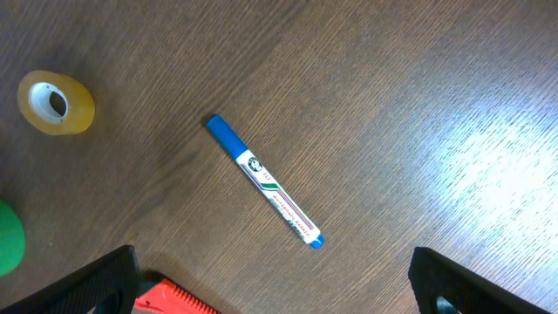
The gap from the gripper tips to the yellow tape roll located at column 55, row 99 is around 272 mm.
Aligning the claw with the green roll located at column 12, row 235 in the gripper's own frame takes 254 mm left and 110 mm down.
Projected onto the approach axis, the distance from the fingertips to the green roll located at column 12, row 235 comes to 139 mm.
